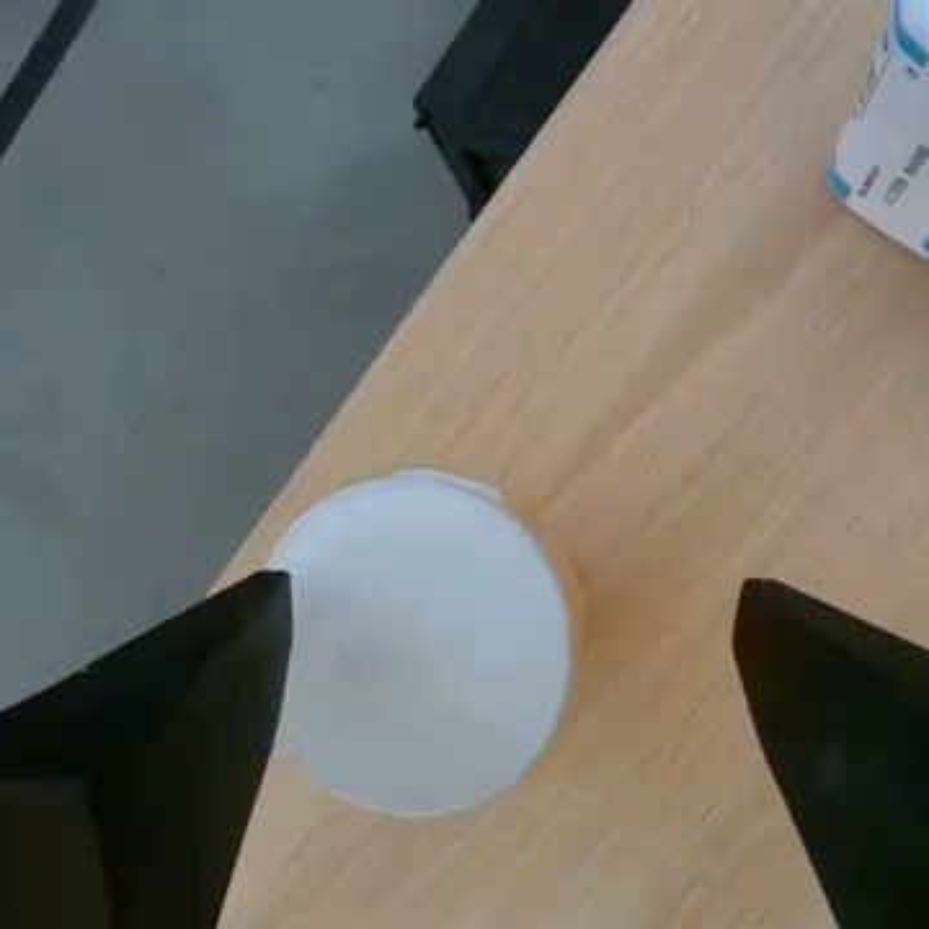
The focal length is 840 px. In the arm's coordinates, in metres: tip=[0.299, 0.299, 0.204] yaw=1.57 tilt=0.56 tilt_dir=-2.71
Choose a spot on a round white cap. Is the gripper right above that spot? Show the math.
Round white cap: at (414, 641)
Where the gripper would land: (517, 617)
Offset right in the image ≈ -0.013 m
Offset up in the image ≈ -0.003 m
Image right, in the arm's axes = (cos(yaw), sin(yaw)) = (cos(1.57), sin(1.57)) = (0.001, 1.000)
Image up, in the arm's axes = (-sin(yaw), cos(yaw)) = (-1.000, 0.001)
Move = offset right × image right + offset up × image up = -0.013 × (0.001, 1.000) + (-0.003) × (-1.000, 0.001) = (0.003, -0.013) m
Goal = tip + move = (0.299, 0.299) + (0.003, -0.013) = (0.302, 0.286) m
Length of the move = √(0.003² + (-0.013)²) = 0.013 m
Lined up (within 0.02 m)? 0.013 < 0.02, so yes
